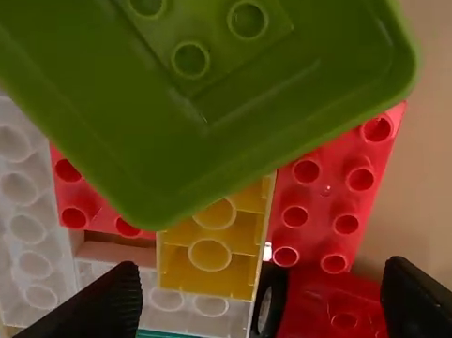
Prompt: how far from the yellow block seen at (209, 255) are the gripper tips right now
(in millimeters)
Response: 25 mm.

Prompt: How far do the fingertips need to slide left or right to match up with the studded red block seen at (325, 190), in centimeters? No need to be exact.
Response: Right: 2 cm.

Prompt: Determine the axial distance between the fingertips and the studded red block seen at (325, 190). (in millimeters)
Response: 27 mm.

